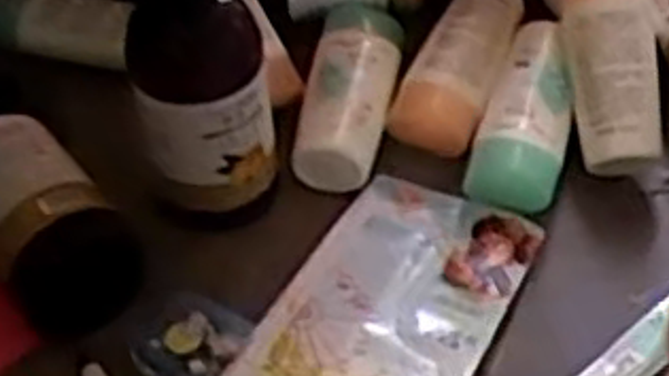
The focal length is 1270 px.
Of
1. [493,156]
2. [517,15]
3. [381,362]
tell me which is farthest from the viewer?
[517,15]

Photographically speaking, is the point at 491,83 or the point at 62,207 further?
the point at 491,83

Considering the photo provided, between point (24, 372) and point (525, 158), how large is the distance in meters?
0.27

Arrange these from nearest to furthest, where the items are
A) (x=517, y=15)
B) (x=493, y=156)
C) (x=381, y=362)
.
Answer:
(x=381, y=362), (x=493, y=156), (x=517, y=15)

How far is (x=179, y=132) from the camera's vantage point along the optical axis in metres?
0.61

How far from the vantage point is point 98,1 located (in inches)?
29.34

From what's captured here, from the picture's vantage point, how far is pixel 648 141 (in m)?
0.66

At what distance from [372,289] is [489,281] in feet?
0.19

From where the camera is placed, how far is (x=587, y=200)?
66.6cm

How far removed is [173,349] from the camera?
0.60 metres

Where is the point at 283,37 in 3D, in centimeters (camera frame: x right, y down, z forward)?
(-2.8, -8.4, 70.9)

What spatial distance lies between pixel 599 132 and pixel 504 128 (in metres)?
0.05

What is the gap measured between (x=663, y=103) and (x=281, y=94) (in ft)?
0.69

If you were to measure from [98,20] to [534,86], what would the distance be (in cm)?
25.2

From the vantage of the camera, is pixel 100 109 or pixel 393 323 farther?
pixel 100 109

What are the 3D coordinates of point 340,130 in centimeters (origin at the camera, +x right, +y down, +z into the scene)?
(0.3, -3.0, 65.9)

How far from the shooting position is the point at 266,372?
57.5cm

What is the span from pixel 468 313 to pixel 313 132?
0.12 m

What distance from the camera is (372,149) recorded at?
2.195 feet

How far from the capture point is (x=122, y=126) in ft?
2.32

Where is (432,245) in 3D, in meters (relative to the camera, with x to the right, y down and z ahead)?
(0.050, 0.029, 0.648)

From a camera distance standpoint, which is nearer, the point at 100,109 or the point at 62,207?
the point at 62,207

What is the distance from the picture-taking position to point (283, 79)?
2.283 feet
